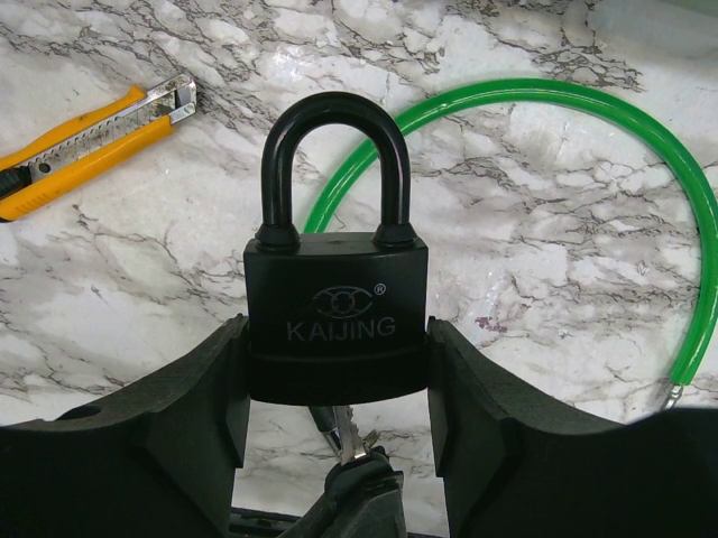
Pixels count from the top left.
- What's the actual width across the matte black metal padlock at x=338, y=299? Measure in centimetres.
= 5.2
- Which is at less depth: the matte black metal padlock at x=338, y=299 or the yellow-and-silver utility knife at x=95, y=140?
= matte black metal padlock
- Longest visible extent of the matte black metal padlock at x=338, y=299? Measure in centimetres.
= 8.9
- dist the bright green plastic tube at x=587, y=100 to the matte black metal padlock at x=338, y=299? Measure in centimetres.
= 21.2
